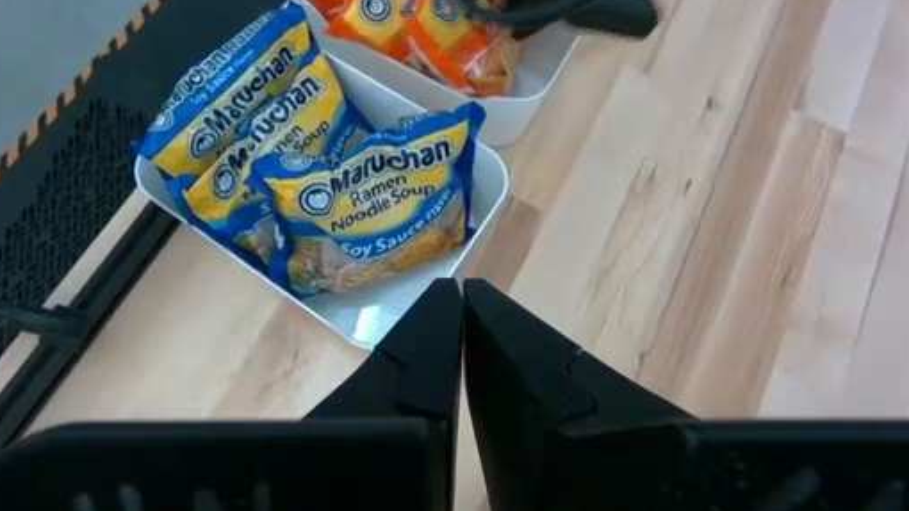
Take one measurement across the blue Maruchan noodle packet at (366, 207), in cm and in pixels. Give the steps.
True size ≈ 11.9 cm
Opposite edges: (279, 230), (470, 181)
Size in pixels = √((470 - 279)² + (230 - 181)²) = 197 px
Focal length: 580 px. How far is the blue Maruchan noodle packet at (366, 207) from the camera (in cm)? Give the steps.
Depth = focal length · true size / size in pixels = 580 · 11.9 / 197 = 35.0 cm
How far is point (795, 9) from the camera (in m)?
0.492
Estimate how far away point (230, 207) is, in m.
0.335
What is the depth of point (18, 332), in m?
0.372
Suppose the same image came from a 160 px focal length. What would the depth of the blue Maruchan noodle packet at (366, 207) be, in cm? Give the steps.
Depth = focal length · true size / size in pixels = 160 · 11.9 / 197 = 9.7 cm
